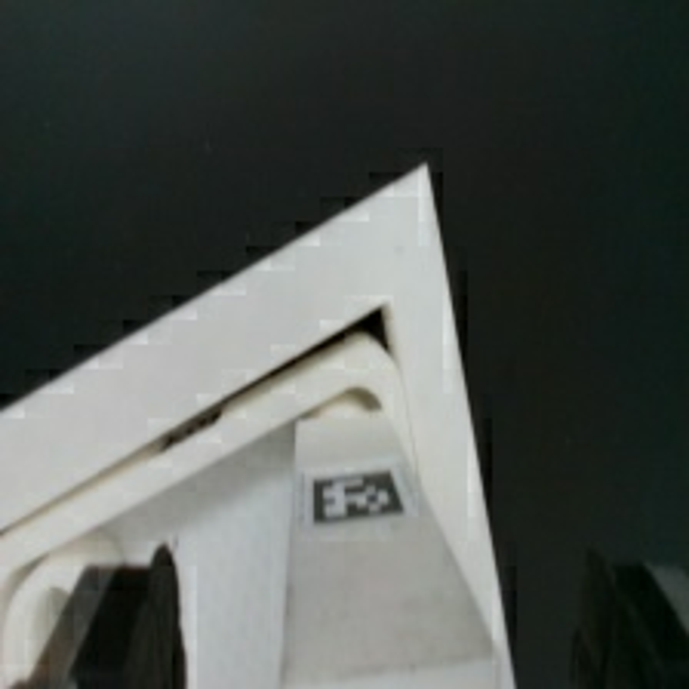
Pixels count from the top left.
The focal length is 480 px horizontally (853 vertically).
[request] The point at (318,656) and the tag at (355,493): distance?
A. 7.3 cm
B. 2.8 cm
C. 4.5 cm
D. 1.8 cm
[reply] C
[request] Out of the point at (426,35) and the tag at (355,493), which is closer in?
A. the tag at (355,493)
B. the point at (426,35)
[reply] A
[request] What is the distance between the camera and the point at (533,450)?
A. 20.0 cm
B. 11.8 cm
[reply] A
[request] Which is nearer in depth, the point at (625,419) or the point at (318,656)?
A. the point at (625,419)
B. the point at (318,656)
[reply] B
